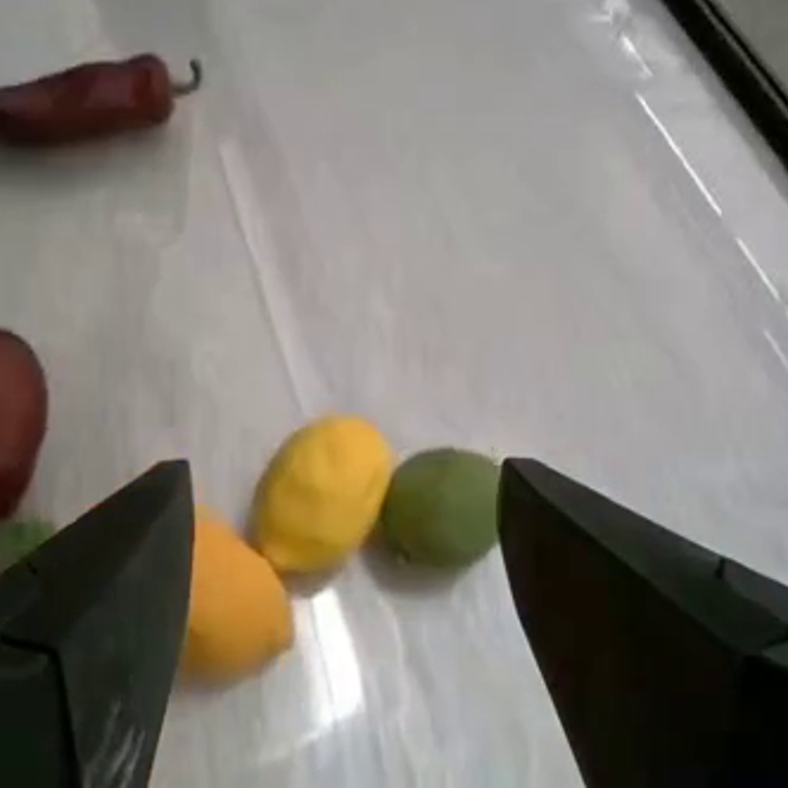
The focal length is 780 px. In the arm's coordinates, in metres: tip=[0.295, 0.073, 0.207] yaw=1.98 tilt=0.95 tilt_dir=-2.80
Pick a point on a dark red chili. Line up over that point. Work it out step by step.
Dark red chili: pixel (65, 96)
Where the gripper would land: (250, 738)
Error right in the image ~ -0.110 m
Error up in the image ~ 0.297 m
Image right, in the arm's axes = (cos(yaw), sin(yaw)) = (cos(1.98), sin(1.98)) = (-0.398, 0.917)
Image up, in the arm's axes = (-sin(yaw), cos(yaw)) = (-0.917, -0.398)
Move = error right * image right + error up * image up = -0.110 * (-0.398, 0.917) + 0.297 * (-0.917, -0.398) = (-0.229, -0.219) m
Goal = tip + move = (0.295, 0.073) + (-0.229, -0.219) = (0.066, -0.146) m
Distance to move = sqrt((-0.229)**2 + (-0.219)**2) = 0.317 m
Lined up to begin with (within 0.02 m)? 0.317 >= 0.02, so no
